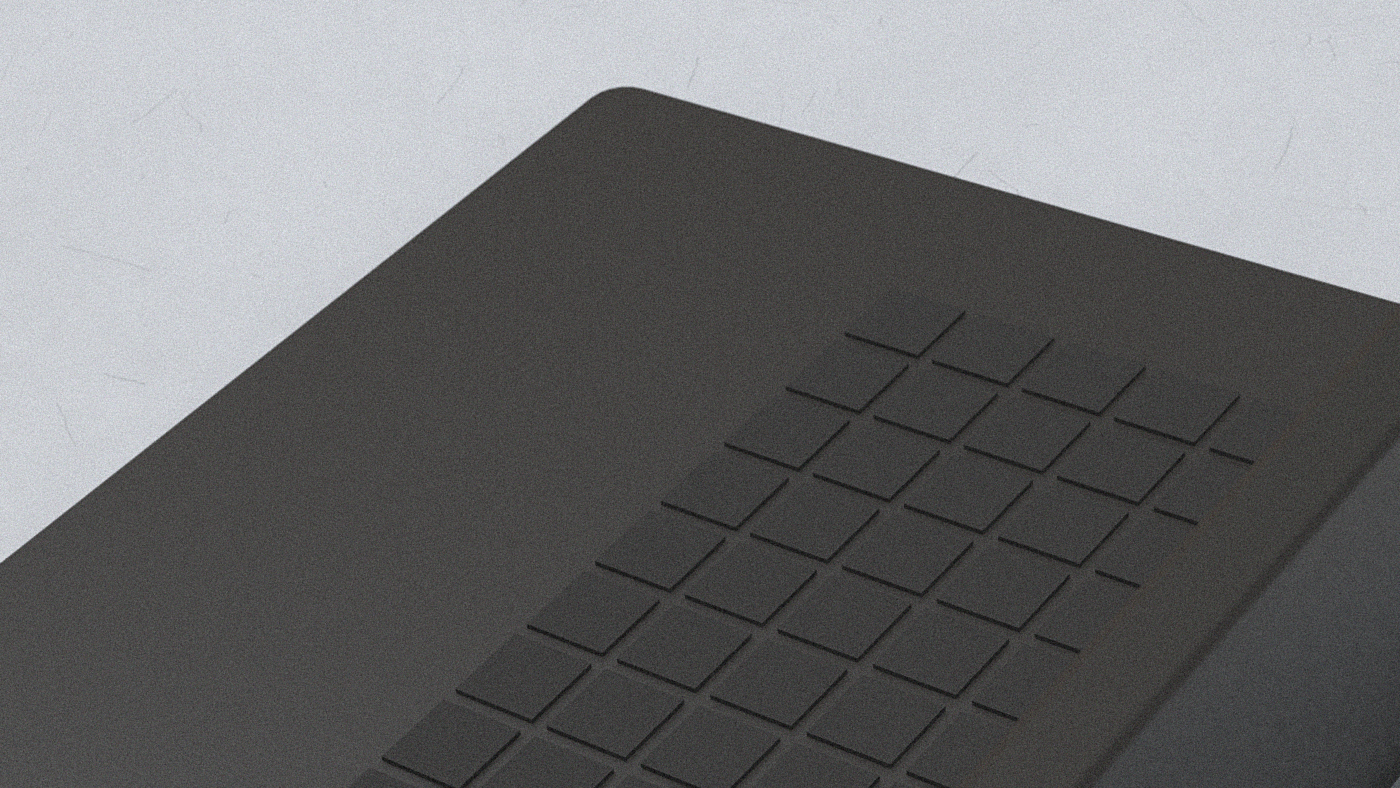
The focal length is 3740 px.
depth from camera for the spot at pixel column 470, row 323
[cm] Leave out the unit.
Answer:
70.1
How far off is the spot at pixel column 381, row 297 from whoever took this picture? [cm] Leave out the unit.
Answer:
71.1
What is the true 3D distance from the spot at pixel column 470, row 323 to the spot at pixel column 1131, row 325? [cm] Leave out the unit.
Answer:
12.3
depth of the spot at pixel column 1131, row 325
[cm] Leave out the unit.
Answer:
67.7
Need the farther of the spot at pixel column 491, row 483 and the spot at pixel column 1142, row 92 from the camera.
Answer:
spot at pixel column 1142, row 92
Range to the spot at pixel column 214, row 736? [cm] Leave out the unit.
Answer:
61.1
